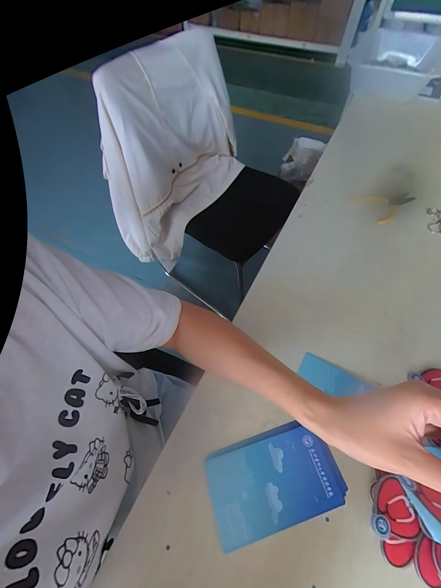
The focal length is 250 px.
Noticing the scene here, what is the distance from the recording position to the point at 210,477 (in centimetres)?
27.5

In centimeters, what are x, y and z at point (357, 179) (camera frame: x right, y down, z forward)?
(49.6, -41.6, 88.9)

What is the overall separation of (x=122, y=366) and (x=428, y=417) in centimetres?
31.5

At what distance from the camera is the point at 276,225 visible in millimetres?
706

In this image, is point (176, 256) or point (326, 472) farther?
point (176, 256)

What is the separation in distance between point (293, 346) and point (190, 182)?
762mm

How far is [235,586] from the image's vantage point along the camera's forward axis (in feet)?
0.77

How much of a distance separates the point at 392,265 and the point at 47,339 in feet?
1.77

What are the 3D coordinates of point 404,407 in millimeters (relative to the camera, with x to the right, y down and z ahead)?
(129, 79, 172)

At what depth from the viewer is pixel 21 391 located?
193 millimetres

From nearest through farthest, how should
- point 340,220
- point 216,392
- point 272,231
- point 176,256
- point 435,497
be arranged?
point 435,497
point 216,392
point 340,220
point 272,231
point 176,256

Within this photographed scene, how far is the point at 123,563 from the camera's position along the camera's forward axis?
0.25m

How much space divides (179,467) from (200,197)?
2.777ft

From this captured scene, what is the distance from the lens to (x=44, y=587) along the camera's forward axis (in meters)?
0.17

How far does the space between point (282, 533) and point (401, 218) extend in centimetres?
53.2

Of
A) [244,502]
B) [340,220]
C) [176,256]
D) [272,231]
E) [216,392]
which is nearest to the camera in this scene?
[244,502]

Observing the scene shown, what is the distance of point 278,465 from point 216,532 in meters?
0.09

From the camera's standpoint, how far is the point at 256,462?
0.28 m

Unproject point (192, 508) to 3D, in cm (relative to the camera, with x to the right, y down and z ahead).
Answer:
(-3.0, 23.0, 26.4)

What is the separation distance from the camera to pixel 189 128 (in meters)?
0.91

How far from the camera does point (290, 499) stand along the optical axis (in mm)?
264

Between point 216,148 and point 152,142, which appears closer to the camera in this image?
point 152,142

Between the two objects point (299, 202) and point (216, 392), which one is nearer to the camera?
point (216, 392)
